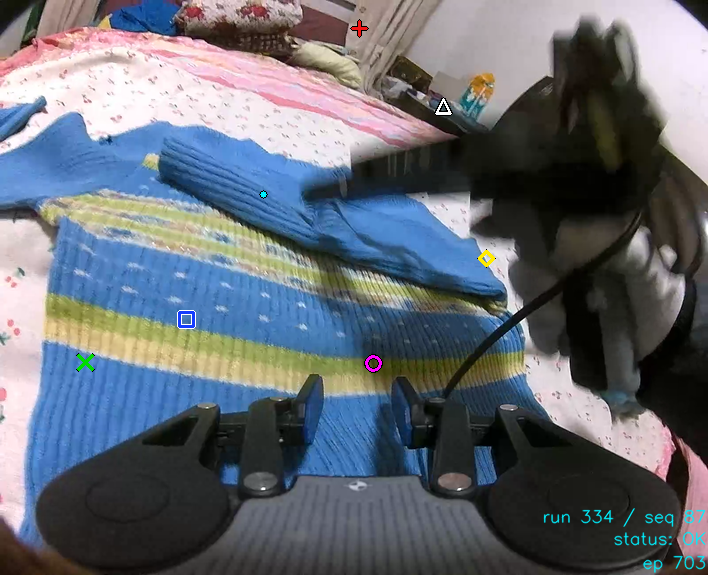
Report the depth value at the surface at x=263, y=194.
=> About 19.5 cm.
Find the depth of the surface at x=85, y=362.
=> About 10.1 cm.
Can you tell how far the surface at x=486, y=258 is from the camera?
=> About 41.7 cm.
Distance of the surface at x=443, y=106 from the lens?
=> About 138.6 cm.
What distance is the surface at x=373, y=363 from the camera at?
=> About 17.9 cm.
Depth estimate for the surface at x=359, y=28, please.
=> About 149.2 cm.
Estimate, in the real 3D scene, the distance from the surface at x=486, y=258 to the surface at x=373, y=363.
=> About 30.4 cm.
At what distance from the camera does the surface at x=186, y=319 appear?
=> About 13.3 cm.
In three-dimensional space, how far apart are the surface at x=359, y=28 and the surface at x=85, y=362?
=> About 223.2 cm.
